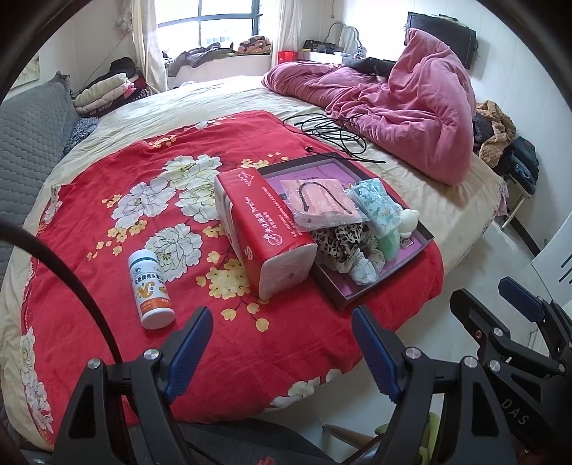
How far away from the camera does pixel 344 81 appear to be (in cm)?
74.7

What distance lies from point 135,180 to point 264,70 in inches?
118.72

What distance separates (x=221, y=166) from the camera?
47.9 cm

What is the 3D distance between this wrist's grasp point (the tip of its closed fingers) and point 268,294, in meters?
0.154

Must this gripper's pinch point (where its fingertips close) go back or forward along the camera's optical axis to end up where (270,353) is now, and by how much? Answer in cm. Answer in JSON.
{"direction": "forward", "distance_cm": 10.9}

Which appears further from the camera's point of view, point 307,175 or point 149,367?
point 307,175

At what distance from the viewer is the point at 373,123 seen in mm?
574

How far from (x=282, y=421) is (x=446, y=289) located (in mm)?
928

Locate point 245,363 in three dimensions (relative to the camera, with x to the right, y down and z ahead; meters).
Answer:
(-0.045, 0.132, 0.230)

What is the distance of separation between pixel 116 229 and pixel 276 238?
352 millimetres

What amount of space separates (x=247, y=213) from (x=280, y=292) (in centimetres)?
11.5

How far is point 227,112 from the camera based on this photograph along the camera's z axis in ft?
2.460

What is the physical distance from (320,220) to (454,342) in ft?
3.119

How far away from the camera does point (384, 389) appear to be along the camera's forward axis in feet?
0.223

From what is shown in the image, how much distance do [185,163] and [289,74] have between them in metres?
0.786

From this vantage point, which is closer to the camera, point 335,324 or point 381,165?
point 335,324

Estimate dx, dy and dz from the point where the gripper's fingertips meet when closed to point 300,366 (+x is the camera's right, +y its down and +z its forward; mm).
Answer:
(21, 106, 109)

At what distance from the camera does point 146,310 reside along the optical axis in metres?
0.224

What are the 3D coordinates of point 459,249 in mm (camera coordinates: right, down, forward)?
(438, -1, 418)

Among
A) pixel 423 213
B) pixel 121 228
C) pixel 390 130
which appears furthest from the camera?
pixel 390 130

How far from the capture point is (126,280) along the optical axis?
28.1 centimetres

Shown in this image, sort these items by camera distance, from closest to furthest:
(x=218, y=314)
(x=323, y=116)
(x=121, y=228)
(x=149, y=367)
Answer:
1. (x=149, y=367)
2. (x=218, y=314)
3. (x=121, y=228)
4. (x=323, y=116)

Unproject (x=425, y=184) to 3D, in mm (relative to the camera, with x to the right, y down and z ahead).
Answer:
(393, -183, 498)

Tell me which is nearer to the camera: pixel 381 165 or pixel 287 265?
pixel 287 265

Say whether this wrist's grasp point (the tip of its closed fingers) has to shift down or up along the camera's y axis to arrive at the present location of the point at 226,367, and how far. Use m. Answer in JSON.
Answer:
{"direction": "down", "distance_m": 0.103}

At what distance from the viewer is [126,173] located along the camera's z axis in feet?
1.540

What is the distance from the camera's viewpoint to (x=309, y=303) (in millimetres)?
284
